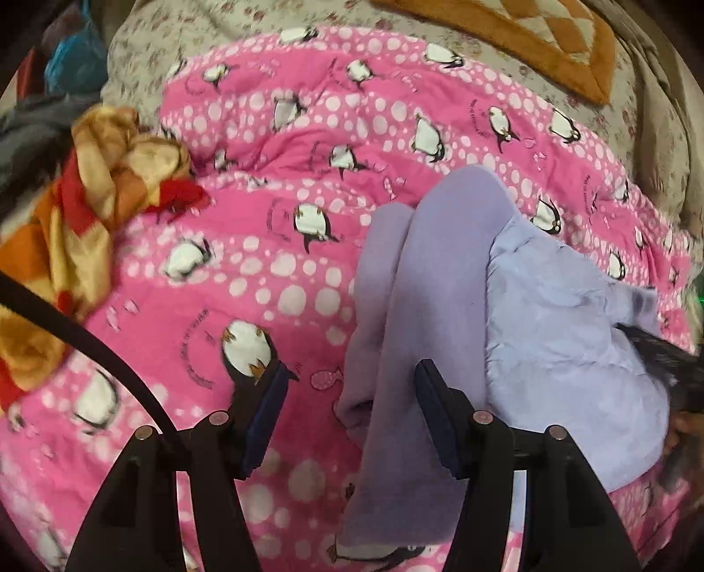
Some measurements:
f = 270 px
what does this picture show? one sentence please a gripper's view of a puffy lavender item lying on pink penguin-print fabric, with a multicolored cloth off to the left.
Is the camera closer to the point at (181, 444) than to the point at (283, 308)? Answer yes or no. yes
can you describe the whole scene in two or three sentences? a folded lavender item with a quilted-looking part lies on bright pink fabric printed with penguins and white dots. a crumpled red, orange and yellow cloth is on the left, and floral fabric shows at the back. dark gripper fingers reach in from the bottom, and part of a hand with a dark device is at the right edge.
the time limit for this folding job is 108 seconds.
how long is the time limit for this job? 108 seconds
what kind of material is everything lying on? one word fabric
